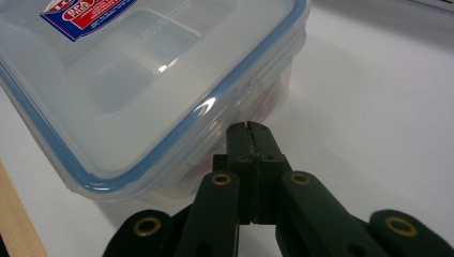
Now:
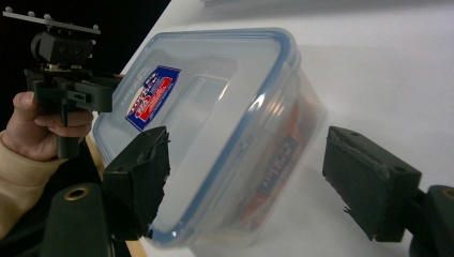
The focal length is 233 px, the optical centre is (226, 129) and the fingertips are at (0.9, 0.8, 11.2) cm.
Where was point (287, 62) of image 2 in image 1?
[299, 21]
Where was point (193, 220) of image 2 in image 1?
[155, 168]
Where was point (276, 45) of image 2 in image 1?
[290, 1]
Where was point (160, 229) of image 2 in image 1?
[94, 173]
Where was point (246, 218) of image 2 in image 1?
[194, 180]
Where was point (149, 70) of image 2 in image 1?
out of view
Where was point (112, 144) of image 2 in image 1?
[7, 45]
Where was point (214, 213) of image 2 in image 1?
[183, 166]
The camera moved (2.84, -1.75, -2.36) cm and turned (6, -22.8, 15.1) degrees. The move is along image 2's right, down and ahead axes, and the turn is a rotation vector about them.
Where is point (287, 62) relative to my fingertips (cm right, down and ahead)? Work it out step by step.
Same point in image 1: (299, 21)
Lens distortion: small
Corrected for the turn = (299, 21) rotated by (-6, 22.8, -15.1) degrees = (377, 0)
Parallax in x = 377 - 287 = 90 px
Pixels from centre = 377 - 226 = 151 px
Depth = (focal length * move right - pixels from centre * move ahead) / parallax = (233 * 2.84 - 151 * (-2.36)) / 90 = (661.72 - (-356.36)) / 90 = 1018.08 / 90 = 11.3 cm
Right of the camera = (x - centre x) * depth / focal length = (287 - 226) * 11.3 / 233 = 3.0 cm
Down from the camera = (y - centre y) * depth / focal length = (62 - 129) * 11.3 / 233 = -3.2 cm
Offset = (right, down, depth) - fingertips = (3.0, -3.2, 11.3) - (0.9, 0.8, 11.2) = (2.1, -4.0, 0.1) cm
Between the fingers? no
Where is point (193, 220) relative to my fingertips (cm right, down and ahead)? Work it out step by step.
Same point in image 1: (155, 168)
Lens distortion: small
Corrected for the turn = (155, 168) rotated by (-6, 22.8, -15.1) degrees = (264, 197)
Parallax in x = 264 - 193 = 71 px
Pixels from centre = 264 - 226 = 38 px
Depth = (focal length * move right - pixels from centre * move ahead) / parallax = (233 * 2.84 - 38 * (-2.36)) / 71 = (661.72 - (-89.68)) / 71 = 751.4 / 71 = 10.6 cm
Right of the camera = (x - centre x) * depth / focal length = (193 - 226) * 10.6 / 233 = -1.5 cm
Down from the camera = (y - centre y) * depth / focal length = (220 - 129) * 10.6 / 233 = 4.1 cm
Offset = (right, down, depth) - fingertips = (-1.5, 4.1, 10.6) - (0.9, 0.8, 11.2) = (-2.4, 3.3, -0.6) cm
Between the fingers? no
